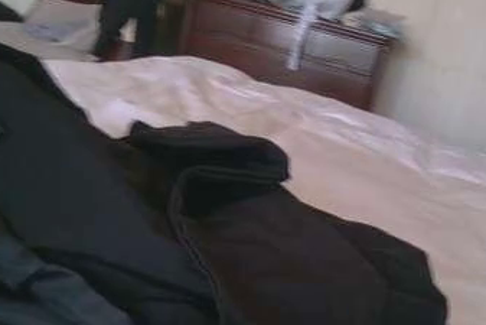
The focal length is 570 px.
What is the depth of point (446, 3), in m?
3.279
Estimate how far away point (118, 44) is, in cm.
299.9
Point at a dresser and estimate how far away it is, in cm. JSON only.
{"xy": [243, 33], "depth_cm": 313.2}
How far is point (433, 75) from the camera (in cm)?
339.8
